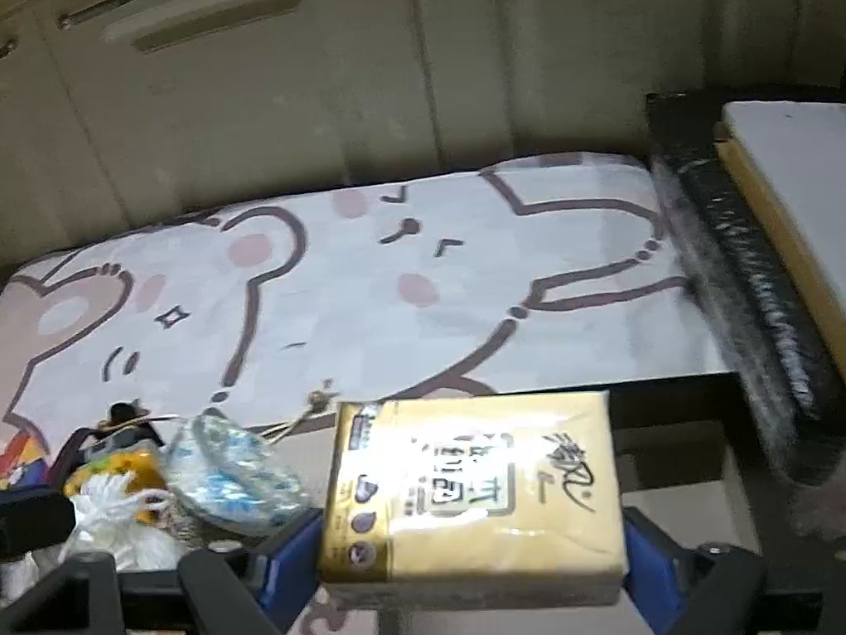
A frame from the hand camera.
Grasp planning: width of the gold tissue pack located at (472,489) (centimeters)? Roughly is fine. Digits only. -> 7
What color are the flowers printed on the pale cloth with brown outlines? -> It shows cartoon animals, not flowers.
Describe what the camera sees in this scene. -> A gripper is holding a packaged item up close to the camera, with a cluttered surface below it. Behind it lies a pale cloth or mat printed with cartoon animals, with small colorful items at the lower left and a dark object with a white-topped item on the right. A plain, light-colored panelled surface fills the background.
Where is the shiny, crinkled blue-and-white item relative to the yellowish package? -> To the left of the package.
